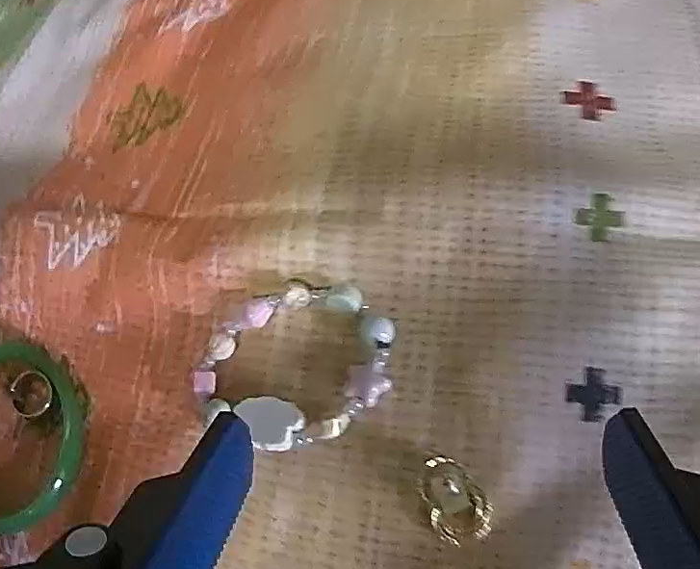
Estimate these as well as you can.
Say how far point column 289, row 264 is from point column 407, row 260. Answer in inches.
1.6
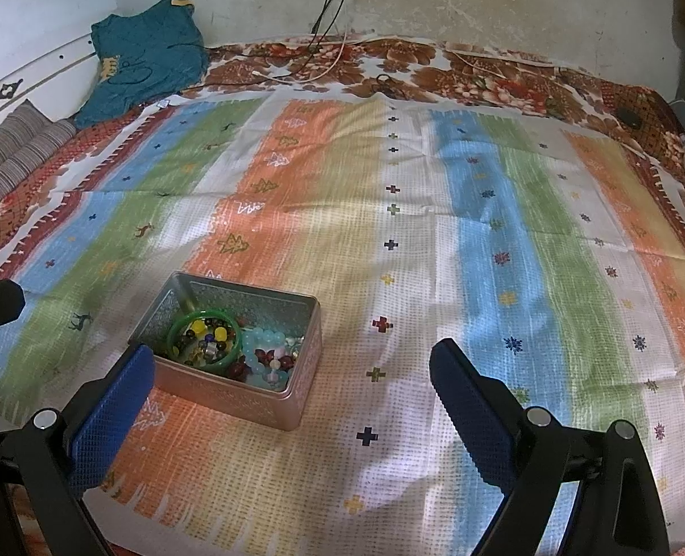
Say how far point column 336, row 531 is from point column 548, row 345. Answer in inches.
10.6
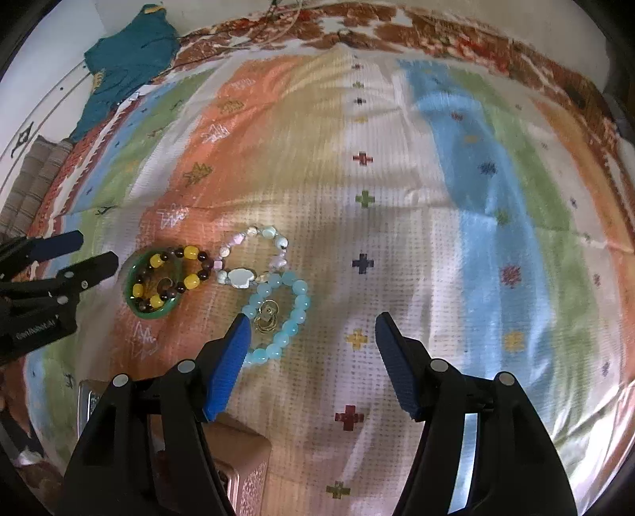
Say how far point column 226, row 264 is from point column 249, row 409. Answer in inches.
4.8
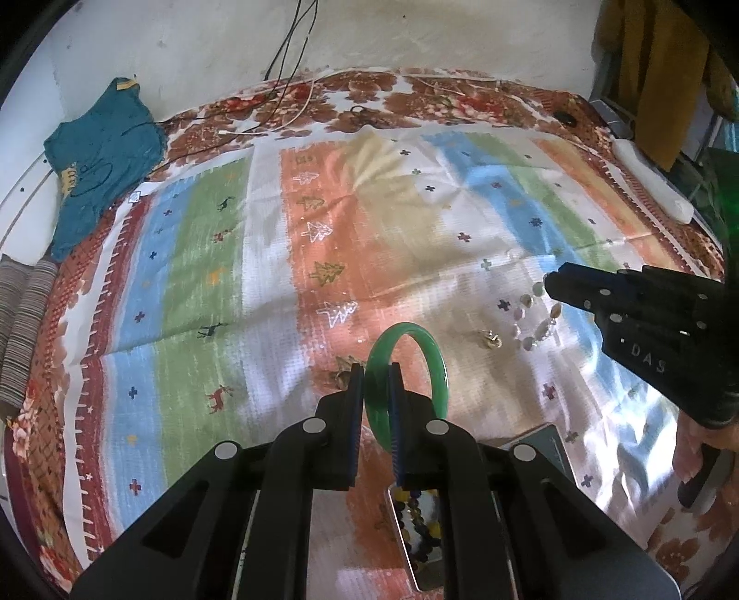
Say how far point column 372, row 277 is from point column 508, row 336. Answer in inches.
6.8
